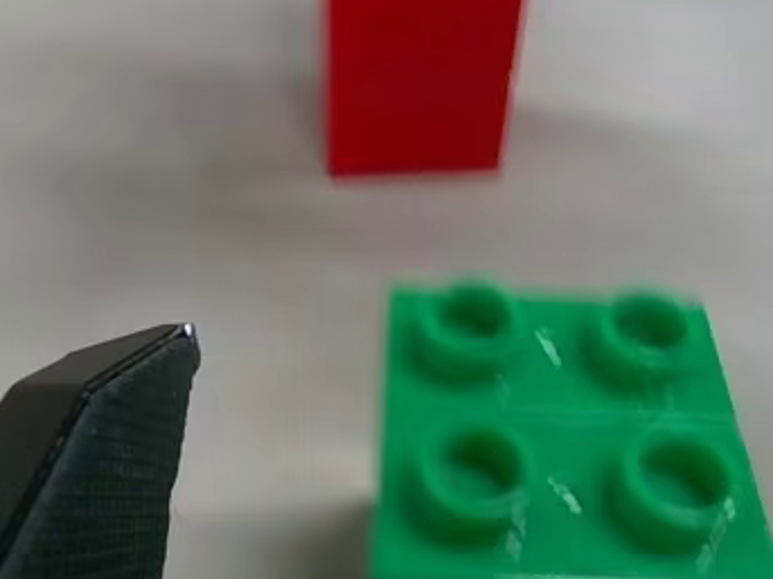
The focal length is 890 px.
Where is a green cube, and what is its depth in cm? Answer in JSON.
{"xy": [573, 559], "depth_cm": 7.7}
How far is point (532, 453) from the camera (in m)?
0.082
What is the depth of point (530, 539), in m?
0.078
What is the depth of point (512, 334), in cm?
9.2
